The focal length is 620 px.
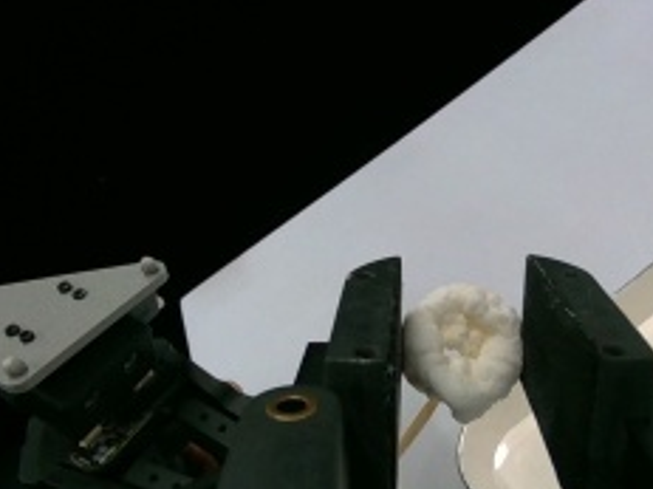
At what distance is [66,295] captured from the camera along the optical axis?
21.9 cm

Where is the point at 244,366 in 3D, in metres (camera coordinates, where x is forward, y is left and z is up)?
(0.429, 0.054, -0.083)

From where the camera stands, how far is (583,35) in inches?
19.86

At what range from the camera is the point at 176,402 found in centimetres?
24.7

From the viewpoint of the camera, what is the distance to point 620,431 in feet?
0.223

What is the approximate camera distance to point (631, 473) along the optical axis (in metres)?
0.067

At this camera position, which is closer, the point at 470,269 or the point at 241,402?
the point at 241,402

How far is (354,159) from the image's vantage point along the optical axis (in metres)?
1.155

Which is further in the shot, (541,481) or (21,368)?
(541,481)

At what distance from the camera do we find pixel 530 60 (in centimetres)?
52.8

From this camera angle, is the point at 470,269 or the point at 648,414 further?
the point at 470,269

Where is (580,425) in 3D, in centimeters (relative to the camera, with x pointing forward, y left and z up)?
(7.2, -3.2, -2.2)

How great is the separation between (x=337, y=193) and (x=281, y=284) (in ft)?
0.365

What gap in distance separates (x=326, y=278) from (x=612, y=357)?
388 mm

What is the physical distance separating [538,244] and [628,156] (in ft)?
0.259

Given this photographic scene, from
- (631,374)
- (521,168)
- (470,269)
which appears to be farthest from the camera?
(521,168)

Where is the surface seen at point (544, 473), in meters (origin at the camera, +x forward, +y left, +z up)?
(0.230, -0.086, -0.090)

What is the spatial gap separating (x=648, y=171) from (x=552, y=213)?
5.8 cm

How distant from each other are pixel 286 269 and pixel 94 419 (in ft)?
0.917

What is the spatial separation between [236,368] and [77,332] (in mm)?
234

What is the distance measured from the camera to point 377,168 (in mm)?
545

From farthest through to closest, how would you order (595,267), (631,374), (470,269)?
(470,269) > (595,267) > (631,374)

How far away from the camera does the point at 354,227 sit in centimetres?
48.6
